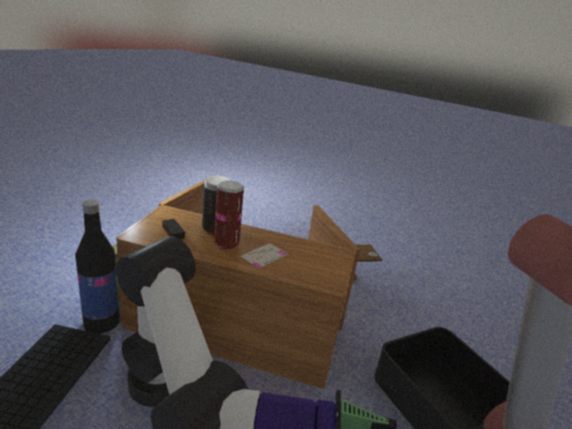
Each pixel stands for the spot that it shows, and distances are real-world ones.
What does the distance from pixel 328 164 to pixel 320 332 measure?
148.2cm

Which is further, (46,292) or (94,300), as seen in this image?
(46,292)

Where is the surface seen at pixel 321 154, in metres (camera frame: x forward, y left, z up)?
(2.328, -0.198, 0.339)

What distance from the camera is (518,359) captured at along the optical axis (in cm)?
55.7

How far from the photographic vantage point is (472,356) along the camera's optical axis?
2.912 ft

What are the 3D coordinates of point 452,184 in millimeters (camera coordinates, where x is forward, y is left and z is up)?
(2127, -856, 154)

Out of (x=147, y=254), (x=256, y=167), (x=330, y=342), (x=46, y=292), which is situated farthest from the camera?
(x=256, y=167)

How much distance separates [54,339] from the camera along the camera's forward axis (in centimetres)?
86.3

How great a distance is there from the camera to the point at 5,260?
1.110 meters

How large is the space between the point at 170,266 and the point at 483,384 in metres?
0.690

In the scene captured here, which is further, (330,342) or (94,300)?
(94,300)

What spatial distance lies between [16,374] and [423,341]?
2.730 feet

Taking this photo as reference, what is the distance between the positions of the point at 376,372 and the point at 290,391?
0.622 feet

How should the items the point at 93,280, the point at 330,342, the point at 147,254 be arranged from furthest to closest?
the point at 93,280
the point at 330,342
the point at 147,254

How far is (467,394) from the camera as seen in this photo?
881 mm

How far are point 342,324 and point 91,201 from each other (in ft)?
2.066

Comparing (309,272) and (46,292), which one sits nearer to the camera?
(309,272)

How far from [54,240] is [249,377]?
757 mm

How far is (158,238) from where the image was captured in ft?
2.813

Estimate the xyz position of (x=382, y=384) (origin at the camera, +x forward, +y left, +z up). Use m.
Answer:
(0.864, -0.202, -0.355)

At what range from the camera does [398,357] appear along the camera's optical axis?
920mm

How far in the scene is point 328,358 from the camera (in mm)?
816

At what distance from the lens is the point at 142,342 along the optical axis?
2.359ft
